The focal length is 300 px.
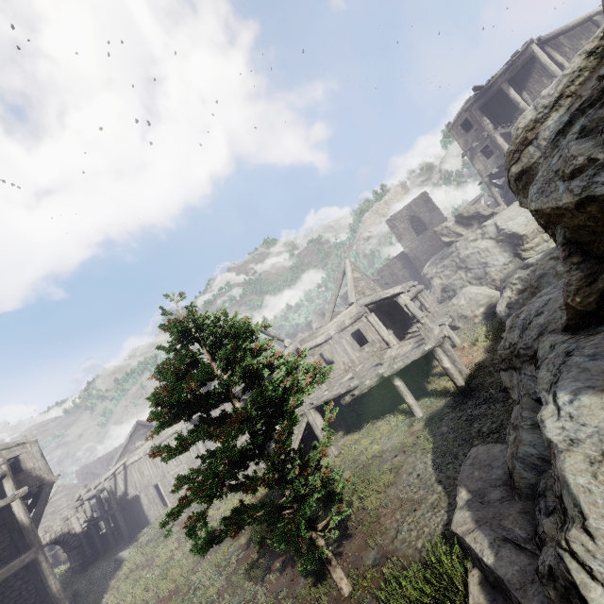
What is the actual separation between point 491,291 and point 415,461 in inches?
595

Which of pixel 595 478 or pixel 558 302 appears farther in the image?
pixel 558 302

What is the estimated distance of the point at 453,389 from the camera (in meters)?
13.1

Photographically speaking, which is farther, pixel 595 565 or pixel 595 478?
pixel 595 478

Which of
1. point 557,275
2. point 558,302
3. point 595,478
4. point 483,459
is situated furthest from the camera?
point 557,275

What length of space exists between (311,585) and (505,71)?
3113cm

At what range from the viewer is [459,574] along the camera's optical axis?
16.3ft

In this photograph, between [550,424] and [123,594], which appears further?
[123,594]

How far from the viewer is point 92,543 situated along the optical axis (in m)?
27.7

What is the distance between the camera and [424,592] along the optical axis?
18.0 feet

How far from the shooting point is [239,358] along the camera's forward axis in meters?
7.33

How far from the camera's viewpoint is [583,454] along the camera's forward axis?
2969 mm

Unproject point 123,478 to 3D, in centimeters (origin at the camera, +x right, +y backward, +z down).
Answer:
(-1651, -2788, 1625)

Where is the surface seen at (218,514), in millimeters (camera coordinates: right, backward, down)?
(-4818, -17422, 12277)

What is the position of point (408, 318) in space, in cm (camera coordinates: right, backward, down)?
(835, -2375, 130)

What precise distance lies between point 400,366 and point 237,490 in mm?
8412

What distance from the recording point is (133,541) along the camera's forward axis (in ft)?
72.6

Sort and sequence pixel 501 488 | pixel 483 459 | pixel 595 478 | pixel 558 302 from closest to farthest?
pixel 595 478 → pixel 501 488 → pixel 558 302 → pixel 483 459

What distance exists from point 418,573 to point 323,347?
11.8 meters

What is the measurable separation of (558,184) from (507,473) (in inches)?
224

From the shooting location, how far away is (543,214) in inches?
166

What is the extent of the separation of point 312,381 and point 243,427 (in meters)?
2.33

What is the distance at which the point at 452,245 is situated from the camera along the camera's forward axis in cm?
2444
